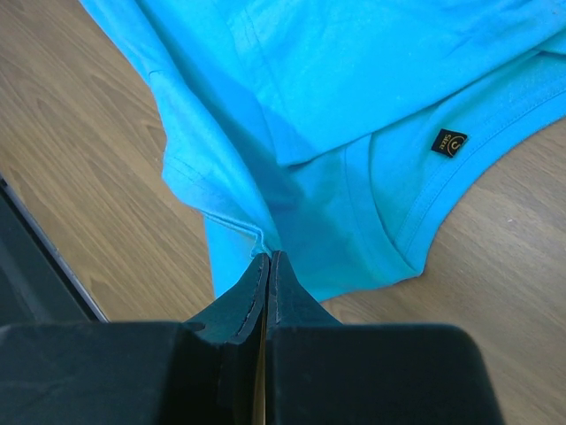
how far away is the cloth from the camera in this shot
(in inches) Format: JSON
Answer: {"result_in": 10.0}
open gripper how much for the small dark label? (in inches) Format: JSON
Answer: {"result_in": 0.6}
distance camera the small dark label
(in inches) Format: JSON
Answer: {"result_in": 8.6}
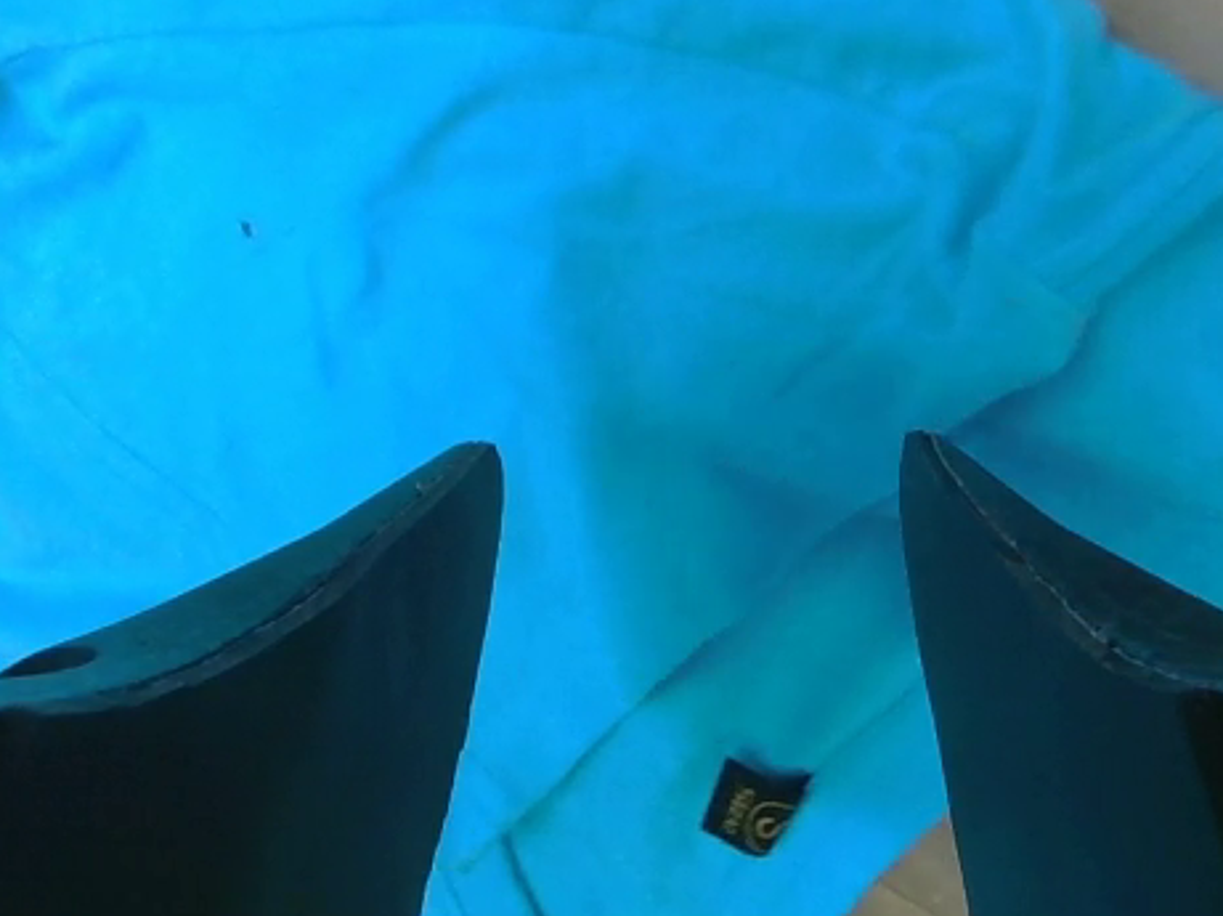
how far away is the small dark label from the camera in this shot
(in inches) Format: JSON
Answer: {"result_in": 8.1}
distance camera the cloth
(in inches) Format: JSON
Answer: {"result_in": 7.5}
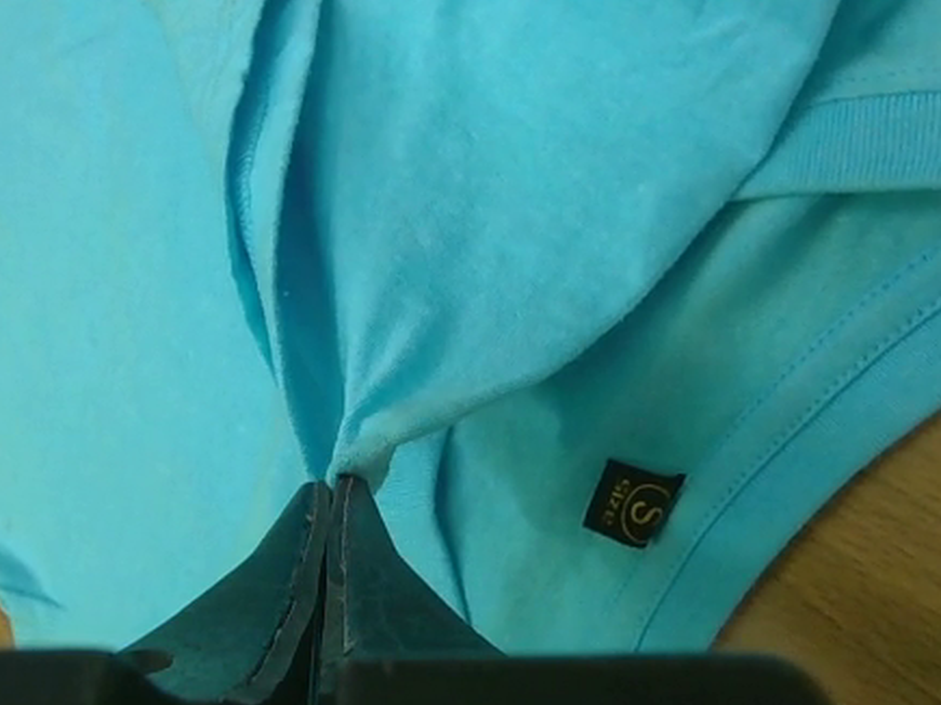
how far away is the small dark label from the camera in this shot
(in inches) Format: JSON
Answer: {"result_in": 7.0}
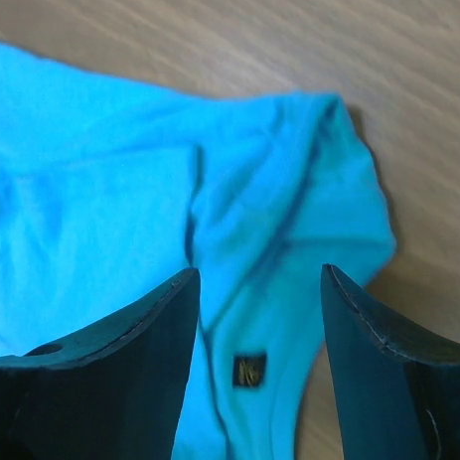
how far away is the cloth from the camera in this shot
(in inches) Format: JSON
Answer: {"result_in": 8.7}
